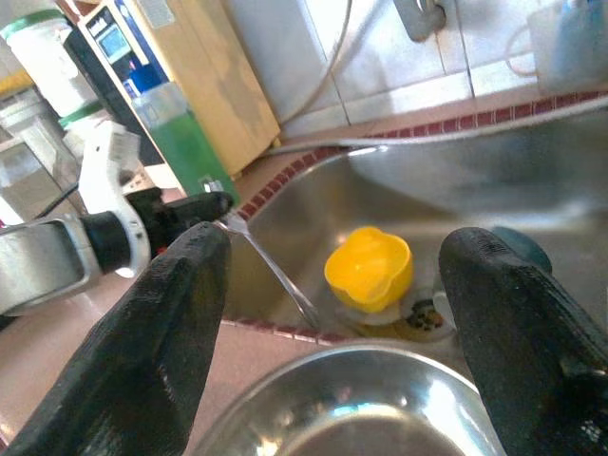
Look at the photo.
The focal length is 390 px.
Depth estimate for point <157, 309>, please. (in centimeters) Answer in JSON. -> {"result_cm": 6.4}
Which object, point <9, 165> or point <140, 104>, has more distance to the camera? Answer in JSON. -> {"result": "point <9, 165>"}
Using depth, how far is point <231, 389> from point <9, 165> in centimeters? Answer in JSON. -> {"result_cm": 67.1}
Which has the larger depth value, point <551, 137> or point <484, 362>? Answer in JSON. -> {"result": "point <551, 137>"}
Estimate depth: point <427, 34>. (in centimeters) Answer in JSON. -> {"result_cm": 42.4}
